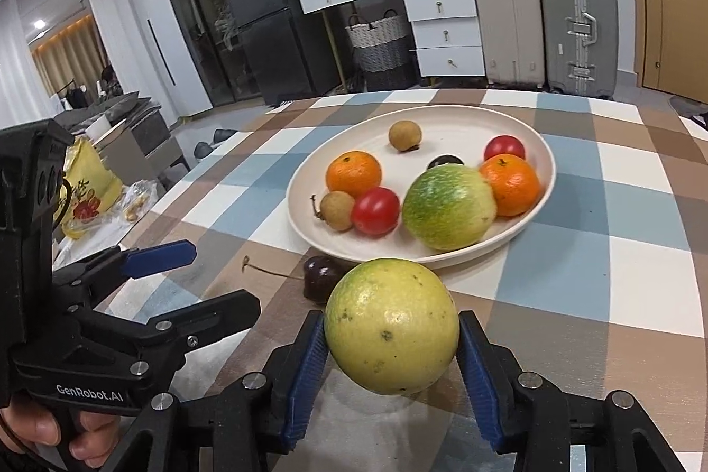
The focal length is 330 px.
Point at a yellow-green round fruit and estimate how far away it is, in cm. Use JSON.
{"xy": [391, 316], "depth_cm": 9.8}
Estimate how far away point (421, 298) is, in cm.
10.2
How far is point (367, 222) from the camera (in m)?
0.236
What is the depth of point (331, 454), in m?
0.145
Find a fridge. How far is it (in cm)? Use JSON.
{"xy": [265, 4], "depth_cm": 172.1}
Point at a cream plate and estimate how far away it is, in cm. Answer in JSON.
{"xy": [459, 130], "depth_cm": 33.4}
